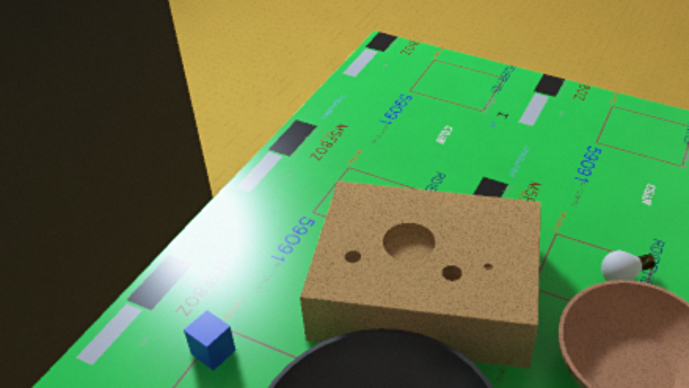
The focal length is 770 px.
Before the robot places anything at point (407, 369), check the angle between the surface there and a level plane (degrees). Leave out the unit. 38
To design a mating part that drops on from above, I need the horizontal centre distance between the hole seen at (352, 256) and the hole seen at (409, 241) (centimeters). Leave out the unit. 4.2
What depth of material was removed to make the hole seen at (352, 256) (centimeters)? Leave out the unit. 0.6
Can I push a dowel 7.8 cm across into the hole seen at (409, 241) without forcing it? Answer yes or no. no
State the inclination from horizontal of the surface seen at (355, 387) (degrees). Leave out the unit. 29
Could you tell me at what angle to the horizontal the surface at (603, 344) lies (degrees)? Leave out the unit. 1
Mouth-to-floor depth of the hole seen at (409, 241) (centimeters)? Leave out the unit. 1.2
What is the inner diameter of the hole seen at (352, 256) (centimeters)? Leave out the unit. 1.2
